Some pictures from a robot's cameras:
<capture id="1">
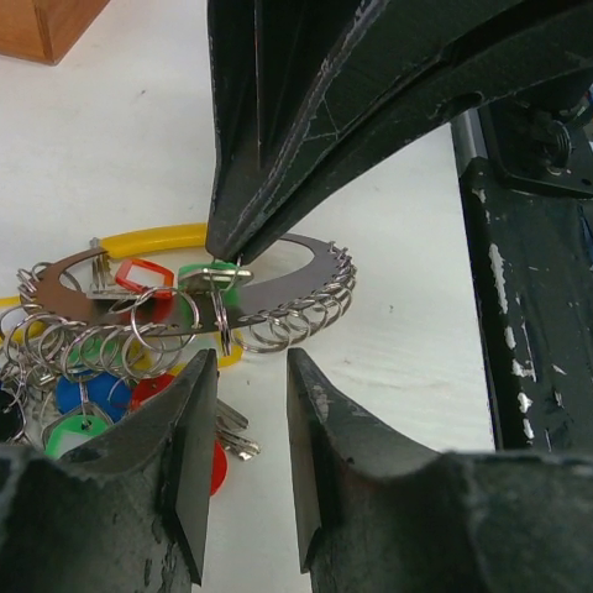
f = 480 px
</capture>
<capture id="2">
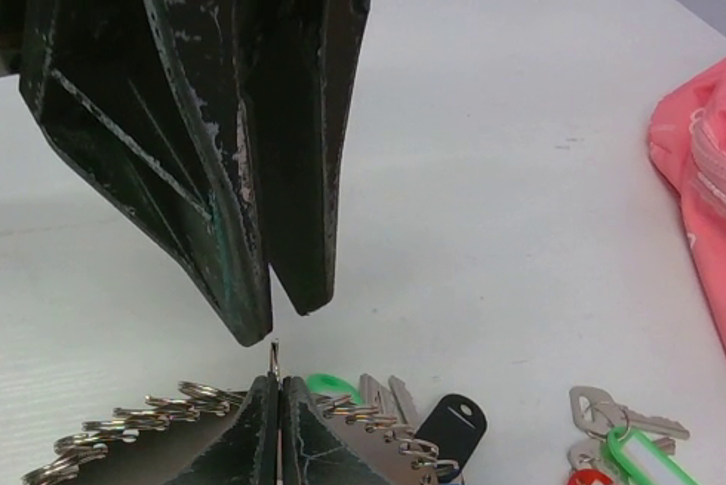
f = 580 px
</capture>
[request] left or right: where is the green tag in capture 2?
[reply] right
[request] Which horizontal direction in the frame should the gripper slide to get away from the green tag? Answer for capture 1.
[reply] right
